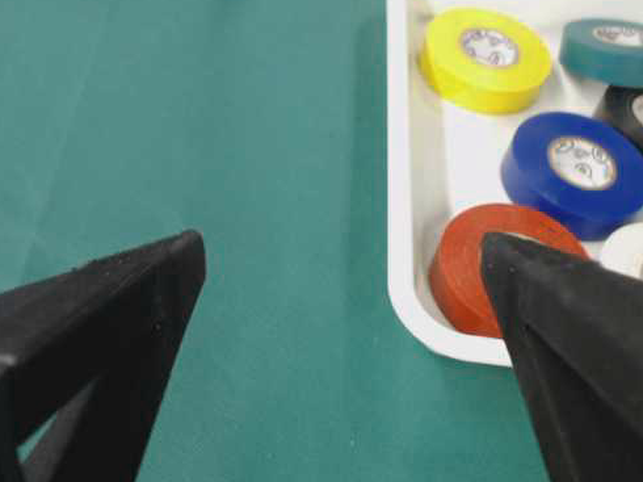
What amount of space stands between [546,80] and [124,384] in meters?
0.420

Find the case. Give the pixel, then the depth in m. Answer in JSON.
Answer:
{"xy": [404, 160], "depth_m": 0.384}

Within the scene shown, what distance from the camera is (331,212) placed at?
1.361ft

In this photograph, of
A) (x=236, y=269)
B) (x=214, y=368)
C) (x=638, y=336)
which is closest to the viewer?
(x=638, y=336)

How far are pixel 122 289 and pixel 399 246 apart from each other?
0.806 feet

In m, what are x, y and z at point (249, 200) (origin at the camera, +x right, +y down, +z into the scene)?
(-0.034, -0.020, 0.411)

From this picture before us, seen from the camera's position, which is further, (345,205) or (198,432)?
(345,205)

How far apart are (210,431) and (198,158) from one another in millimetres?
147

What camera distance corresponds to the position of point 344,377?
0.358 m

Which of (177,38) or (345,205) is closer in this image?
(345,205)

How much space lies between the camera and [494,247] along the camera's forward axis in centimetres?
14.8

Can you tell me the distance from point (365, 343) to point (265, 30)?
0.702ft

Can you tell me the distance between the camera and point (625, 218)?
0.414 metres

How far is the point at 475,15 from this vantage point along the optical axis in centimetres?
49.9

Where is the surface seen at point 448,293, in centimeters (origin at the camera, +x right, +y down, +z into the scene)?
(5.5, 2.3, 37.3)

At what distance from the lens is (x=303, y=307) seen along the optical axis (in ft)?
1.238

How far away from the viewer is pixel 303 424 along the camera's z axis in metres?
0.342

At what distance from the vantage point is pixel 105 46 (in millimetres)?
464
